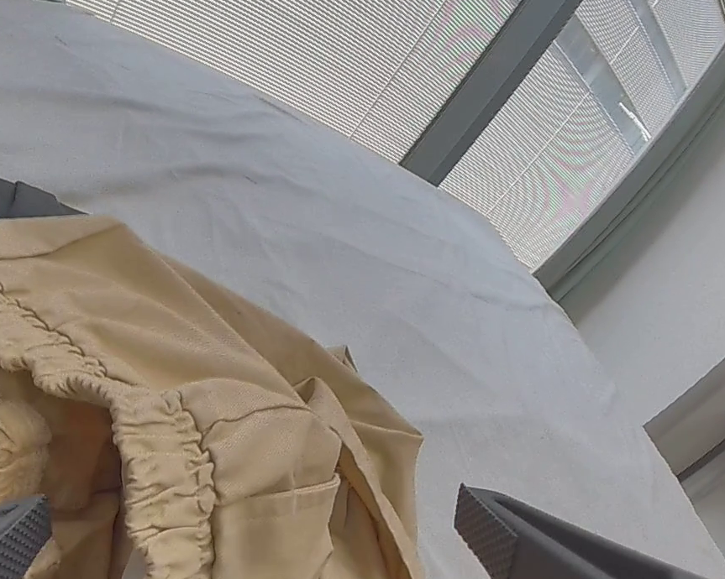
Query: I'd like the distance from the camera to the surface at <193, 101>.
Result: 27 in
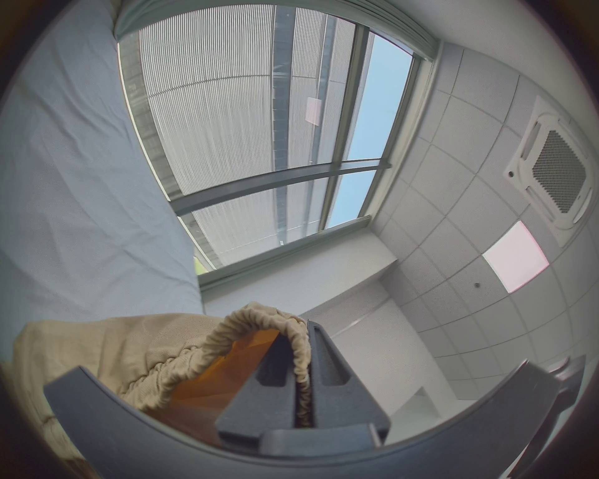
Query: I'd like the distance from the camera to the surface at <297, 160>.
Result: 59 in
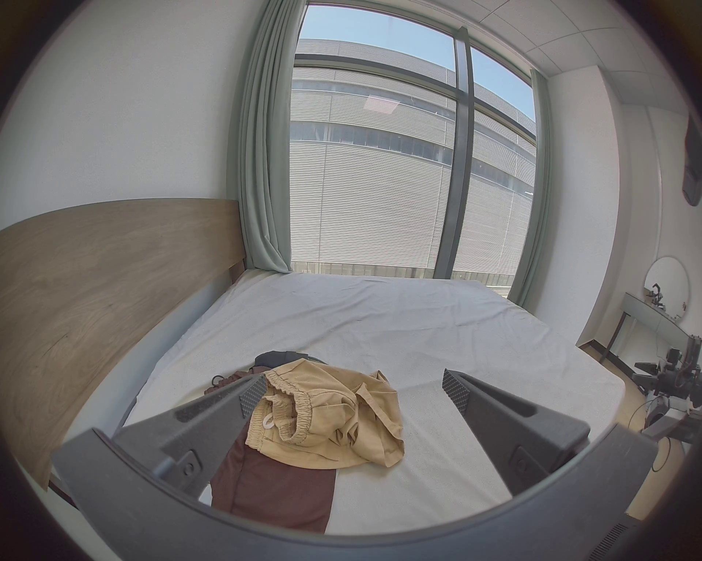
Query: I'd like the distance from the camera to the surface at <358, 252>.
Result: 57 in
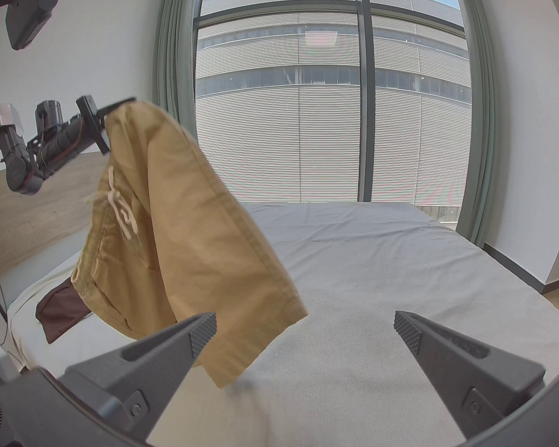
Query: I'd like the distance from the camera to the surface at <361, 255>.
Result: 26 in
